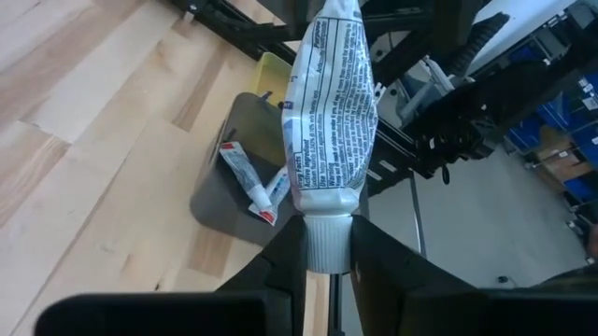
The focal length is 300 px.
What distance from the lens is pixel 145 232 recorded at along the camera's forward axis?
28.4cm

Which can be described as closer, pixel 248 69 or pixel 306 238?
pixel 306 238

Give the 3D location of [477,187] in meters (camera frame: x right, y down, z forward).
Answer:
(1.991, 0.182, 3.384)

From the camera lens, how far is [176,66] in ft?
1.333

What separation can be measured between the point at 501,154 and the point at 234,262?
5.393 metres

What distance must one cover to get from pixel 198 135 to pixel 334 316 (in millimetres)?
277

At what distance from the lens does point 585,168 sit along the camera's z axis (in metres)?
4.460

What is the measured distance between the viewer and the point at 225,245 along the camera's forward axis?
1.073 feet

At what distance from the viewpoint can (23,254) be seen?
0.225 metres

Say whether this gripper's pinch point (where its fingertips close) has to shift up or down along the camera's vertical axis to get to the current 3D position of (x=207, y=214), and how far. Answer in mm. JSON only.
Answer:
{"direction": "down", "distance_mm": 25}

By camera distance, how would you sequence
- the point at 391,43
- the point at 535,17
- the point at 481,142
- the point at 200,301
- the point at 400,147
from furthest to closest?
1. the point at 535,17
2. the point at 400,147
3. the point at 481,142
4. the point at 391,43
5. the point at 200,301

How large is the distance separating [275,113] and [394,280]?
0.313 meters

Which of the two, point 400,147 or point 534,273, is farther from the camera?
point 534,273

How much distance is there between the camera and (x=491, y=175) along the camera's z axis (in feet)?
12.740

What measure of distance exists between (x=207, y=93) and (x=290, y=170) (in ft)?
1.187

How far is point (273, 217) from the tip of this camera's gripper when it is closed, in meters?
0.259

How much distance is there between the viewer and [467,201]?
303.7 cm

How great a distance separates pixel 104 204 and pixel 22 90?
13.2 centimetres

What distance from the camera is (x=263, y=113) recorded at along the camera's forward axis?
1.171ft

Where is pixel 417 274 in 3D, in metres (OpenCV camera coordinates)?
(0.025, 0.022, 0.064)

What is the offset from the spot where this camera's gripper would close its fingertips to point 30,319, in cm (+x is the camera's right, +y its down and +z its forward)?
(-20.0, 8.6, 10.2)

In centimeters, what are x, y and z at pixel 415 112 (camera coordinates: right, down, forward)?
(73.2, -37.5, 193.3)

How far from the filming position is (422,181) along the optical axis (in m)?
2.669

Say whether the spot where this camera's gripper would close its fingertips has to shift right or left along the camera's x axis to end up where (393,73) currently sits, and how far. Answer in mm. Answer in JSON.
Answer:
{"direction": "right", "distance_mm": 149}

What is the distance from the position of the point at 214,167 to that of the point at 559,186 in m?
6.160

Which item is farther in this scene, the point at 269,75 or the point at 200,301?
the point at 269,75

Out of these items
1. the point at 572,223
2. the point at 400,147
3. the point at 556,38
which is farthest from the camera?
the point at 572,223
